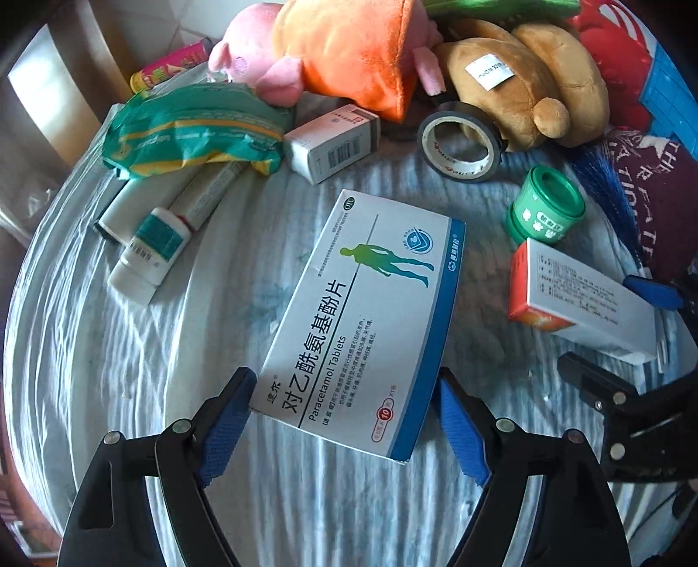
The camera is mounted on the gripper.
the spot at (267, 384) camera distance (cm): 10
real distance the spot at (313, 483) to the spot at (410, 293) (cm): 10
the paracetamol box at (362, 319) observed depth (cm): 11
